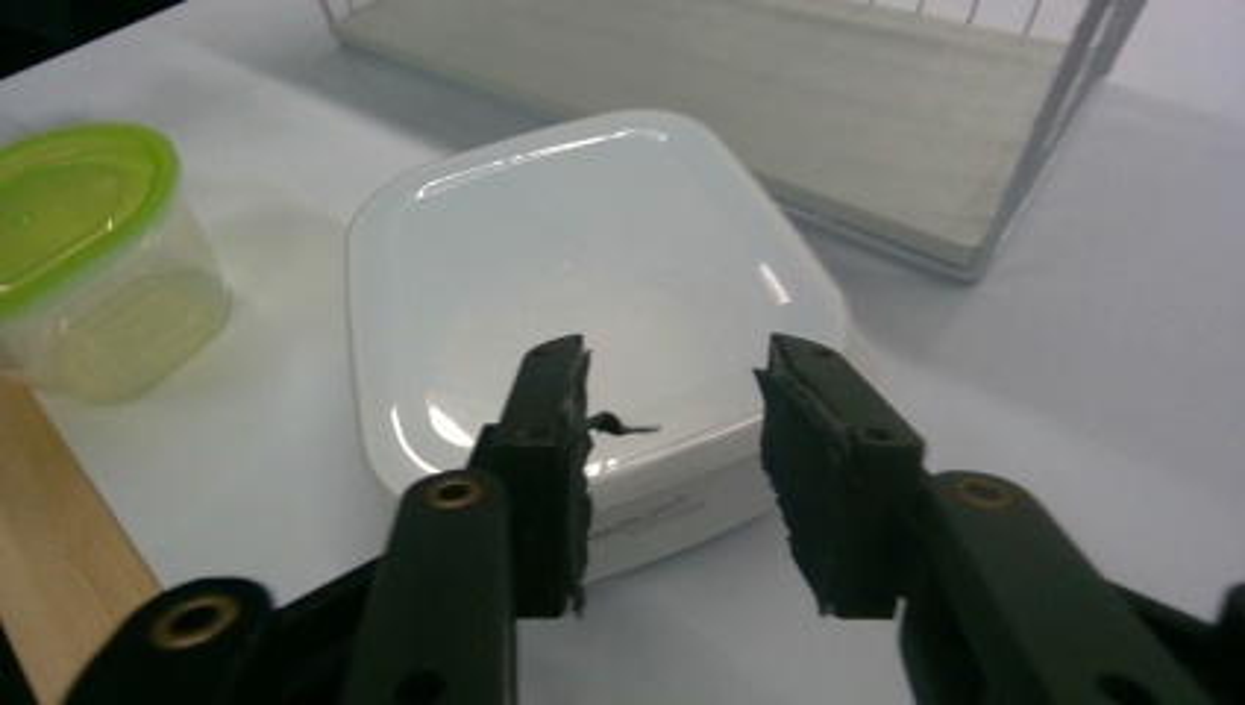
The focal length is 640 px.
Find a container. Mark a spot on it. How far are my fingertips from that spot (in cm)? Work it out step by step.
Where the fingertips would meet: at (671, 389), depth ≈ 11.2 cm
Container: at (115, 292), depth ≈ 21.2 cm
Forward = object depth − fingertip depth = 21.2 − 11.2 = 10.0 cm
Right of the fingertips ≈ -17.8 cm
Down from the fingertips ≈ -2.6 cm
Total distance = √(forward² + right² + down²) = √(10.0² + (-17.8)² + (-2.6)²) = 20.6 cm
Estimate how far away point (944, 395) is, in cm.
20.3
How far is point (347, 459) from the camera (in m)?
0.215
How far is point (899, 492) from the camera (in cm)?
7.3
